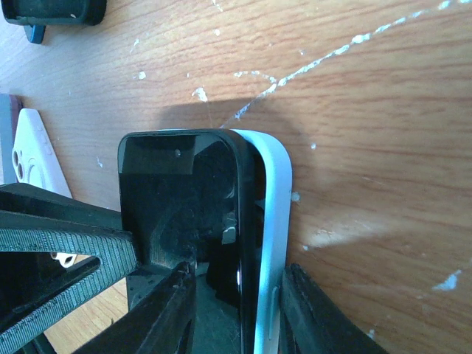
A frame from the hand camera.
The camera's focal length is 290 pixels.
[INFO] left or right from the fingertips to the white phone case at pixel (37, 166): Left
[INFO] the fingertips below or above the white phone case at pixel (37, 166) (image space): Below
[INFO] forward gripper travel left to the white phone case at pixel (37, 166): 14.9 centimetres
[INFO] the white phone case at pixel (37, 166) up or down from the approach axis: Down
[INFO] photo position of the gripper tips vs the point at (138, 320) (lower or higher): Higher
